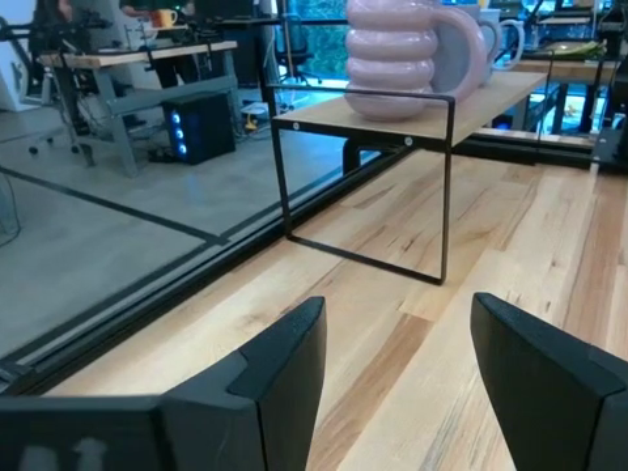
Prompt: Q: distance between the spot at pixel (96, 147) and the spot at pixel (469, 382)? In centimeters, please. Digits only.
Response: 425.5

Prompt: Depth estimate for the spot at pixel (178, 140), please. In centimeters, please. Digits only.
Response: 345.0

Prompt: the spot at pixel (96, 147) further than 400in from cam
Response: no

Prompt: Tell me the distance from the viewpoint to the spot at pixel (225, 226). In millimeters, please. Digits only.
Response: 2509

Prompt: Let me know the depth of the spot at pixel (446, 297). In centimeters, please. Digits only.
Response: 39.6

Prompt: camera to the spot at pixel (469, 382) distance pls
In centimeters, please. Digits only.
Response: 30.5

